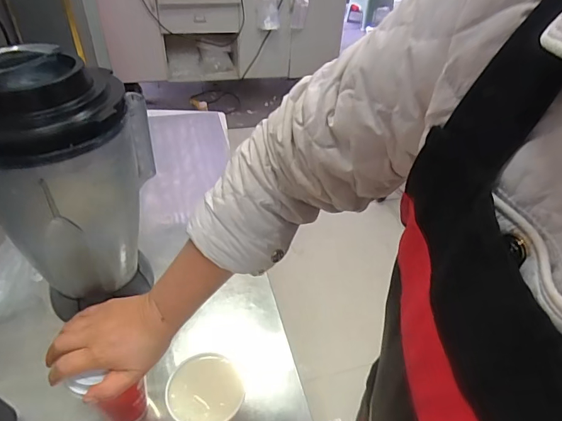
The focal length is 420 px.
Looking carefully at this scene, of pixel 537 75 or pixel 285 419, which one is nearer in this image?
pixel 537 75

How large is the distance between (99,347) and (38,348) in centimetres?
25.3

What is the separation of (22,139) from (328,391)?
4.246 ft

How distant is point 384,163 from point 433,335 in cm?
11.6

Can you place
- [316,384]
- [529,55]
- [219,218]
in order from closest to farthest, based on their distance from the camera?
1. [529,55]
2. [219,218]
3. [316,384]

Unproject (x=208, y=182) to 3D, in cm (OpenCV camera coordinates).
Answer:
(-18.1, -7.1, 104.9)

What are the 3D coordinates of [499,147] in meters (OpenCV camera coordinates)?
(0.094, -0.027, 0.176)

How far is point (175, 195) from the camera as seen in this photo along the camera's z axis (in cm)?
101.2

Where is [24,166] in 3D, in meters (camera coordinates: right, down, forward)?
(-0.256, -0.045, 0.421)

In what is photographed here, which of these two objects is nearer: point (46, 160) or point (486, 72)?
point (486, 72)

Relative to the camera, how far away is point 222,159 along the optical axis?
42.70 inches

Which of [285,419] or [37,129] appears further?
[285,419]

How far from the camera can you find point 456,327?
18.8 cm

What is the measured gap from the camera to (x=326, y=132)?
0.953ft

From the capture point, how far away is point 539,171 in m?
0.166

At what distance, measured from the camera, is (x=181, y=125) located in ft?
3.636

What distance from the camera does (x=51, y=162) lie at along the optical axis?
0.428 meters

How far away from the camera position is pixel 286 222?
40.0 centimetres

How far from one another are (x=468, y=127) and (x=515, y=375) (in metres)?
0.108

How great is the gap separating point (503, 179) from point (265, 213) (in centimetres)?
23.7

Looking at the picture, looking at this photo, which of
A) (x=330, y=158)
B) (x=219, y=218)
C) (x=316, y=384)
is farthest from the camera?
(x=316, y=384)

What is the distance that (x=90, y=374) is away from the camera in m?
0.438

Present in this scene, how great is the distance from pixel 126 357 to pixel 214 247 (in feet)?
0.502
